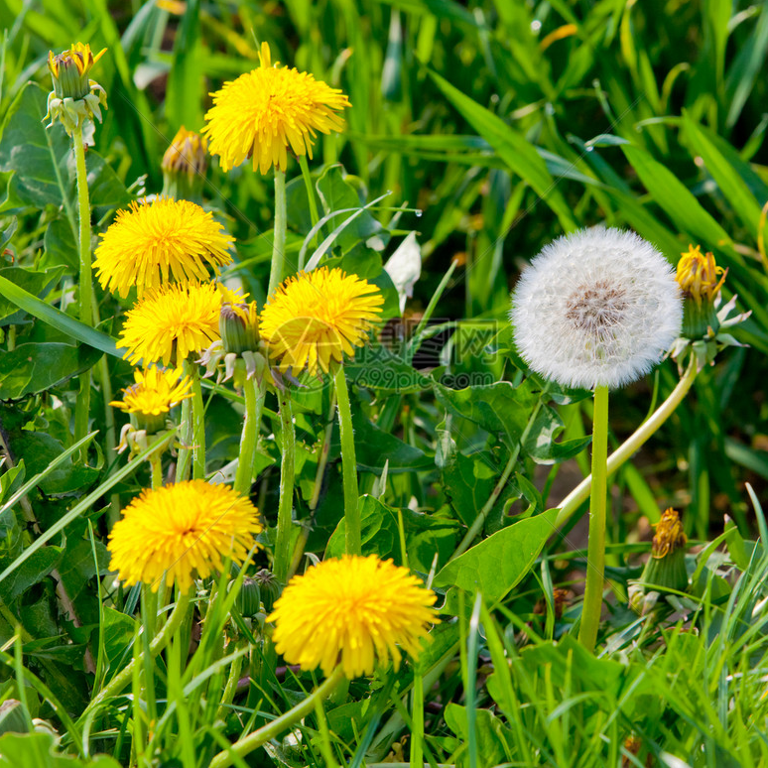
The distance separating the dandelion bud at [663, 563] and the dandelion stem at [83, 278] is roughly 18.3 cm.
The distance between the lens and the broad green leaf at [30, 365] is 37.6 cm.
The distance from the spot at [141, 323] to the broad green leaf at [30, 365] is 5.3 cm.
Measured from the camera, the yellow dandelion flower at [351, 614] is 29.4 cm away.
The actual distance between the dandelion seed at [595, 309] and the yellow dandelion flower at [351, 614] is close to 11.1 cm.
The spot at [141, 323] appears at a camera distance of 34.0 cm.
